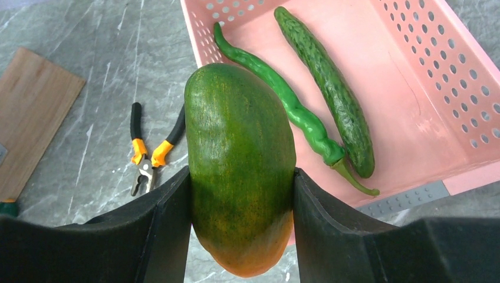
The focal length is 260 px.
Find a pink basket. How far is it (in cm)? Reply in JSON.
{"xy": [413, 88], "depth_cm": 26.3}
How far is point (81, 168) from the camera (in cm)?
39.4
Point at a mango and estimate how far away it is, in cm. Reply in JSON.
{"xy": [242, 177], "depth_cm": 11.4}
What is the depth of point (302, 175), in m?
0.13
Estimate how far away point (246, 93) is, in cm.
11.3
